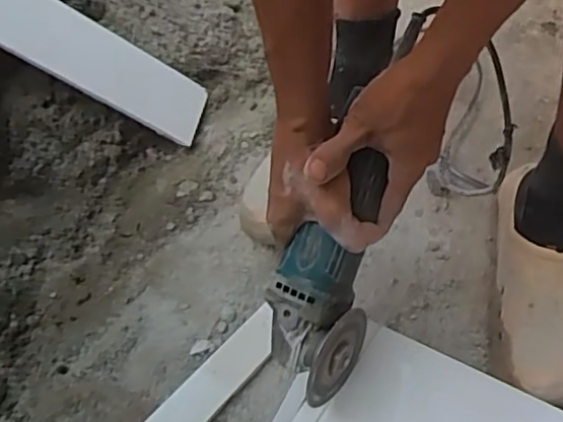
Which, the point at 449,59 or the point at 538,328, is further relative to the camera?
the point at 538,328

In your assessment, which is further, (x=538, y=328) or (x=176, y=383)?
(x=176, y=383)

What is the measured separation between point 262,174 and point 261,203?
0.066 meters

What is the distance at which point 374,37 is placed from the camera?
2.384ft

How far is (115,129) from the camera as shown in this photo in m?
0.873

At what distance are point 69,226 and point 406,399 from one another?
1.603 feet

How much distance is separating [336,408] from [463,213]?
1.000ft

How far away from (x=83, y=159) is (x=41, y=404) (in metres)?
0.312

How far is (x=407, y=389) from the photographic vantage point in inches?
20.93

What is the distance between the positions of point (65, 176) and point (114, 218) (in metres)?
0.084

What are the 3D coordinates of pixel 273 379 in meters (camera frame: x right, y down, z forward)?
(-0.005, 0.179, 0.651)

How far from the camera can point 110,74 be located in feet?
2.850

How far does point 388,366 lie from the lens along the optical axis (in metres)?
0.548

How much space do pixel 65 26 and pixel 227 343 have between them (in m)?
0.470

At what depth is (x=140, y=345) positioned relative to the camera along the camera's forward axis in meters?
0.712

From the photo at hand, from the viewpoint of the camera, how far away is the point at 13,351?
73.9cm

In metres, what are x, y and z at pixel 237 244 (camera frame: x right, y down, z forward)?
(-0.047, 0.044, 0.771)

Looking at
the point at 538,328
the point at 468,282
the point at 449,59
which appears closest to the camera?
the point at 449,59

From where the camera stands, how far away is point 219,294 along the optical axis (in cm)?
73.6

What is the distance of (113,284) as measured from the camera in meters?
0.776

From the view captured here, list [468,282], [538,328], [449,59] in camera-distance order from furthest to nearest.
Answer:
[468,282]
[538,328]
[449,59]

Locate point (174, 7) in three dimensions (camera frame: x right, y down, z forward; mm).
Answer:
(-150, -306, 1015)
